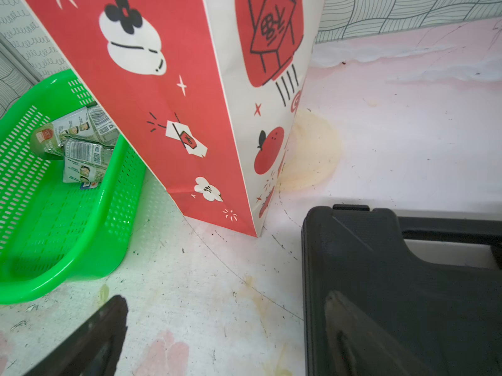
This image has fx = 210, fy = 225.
the green basket at (x=20, y=231) ahead of fingertips along the tool axis = 202 mm.
lateral move to align with the green basket at (x=20, y=231) = Left 325 mm.
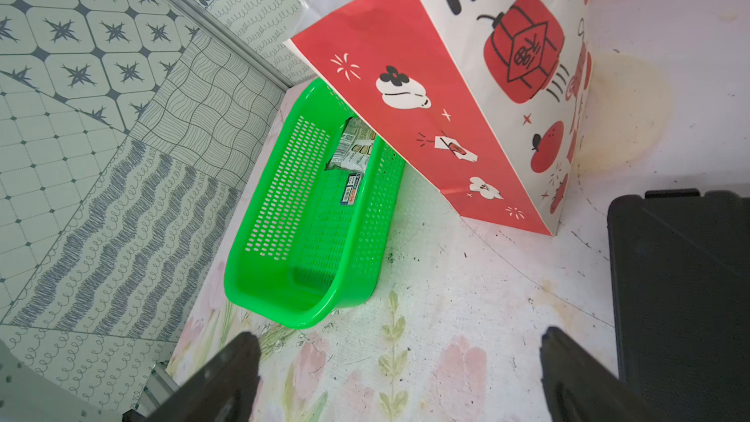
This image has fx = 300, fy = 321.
the green basket at (x=308, y=243) ahead of fingertips along the tool axis = 346 mm.
lateral move to align with the green basket at (x=308, y=243) = Left 152 mm.
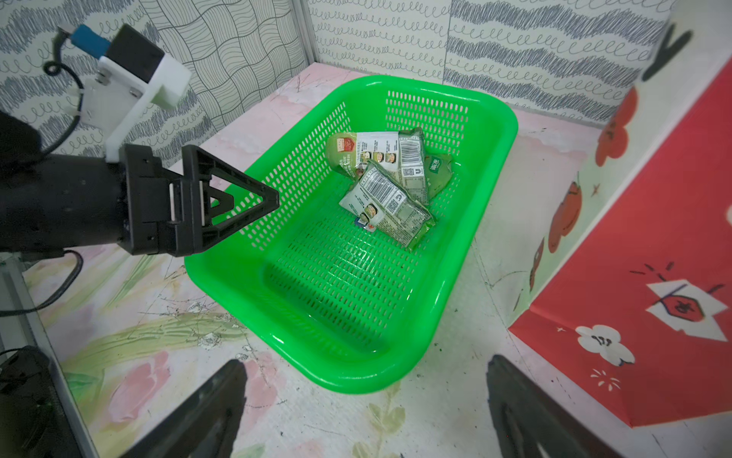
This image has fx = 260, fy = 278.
the green basket at (x=341, y=299) ahead of fingertips along the tool axis = 175 mm.
lateral move to align with the green basket at (x=341, y=299) = Left 27 mm.
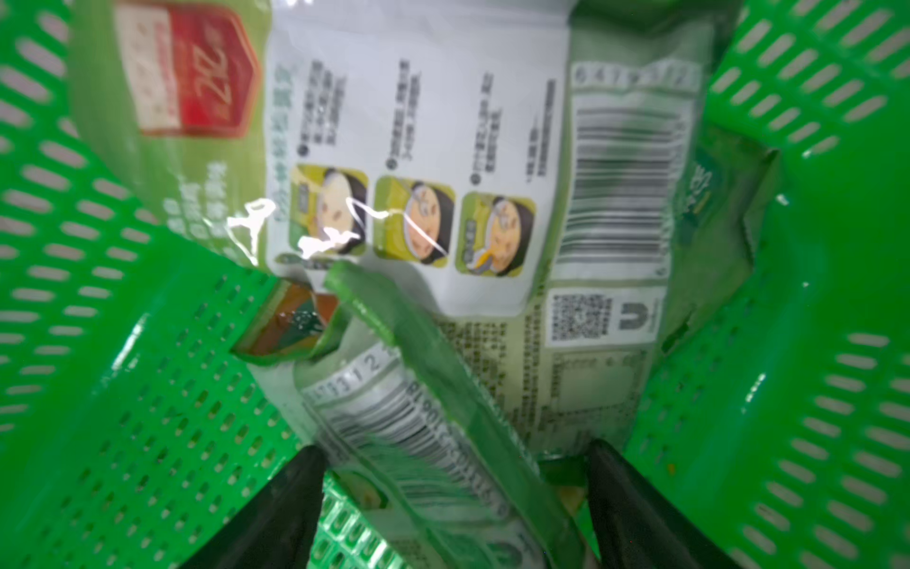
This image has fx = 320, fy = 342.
the green basket at (x=143, y=435) ahead of fingertips along the tool axis = 25 mm.
lateral move to align with the green basket at (x=143, y=435) = Left 125 mm.
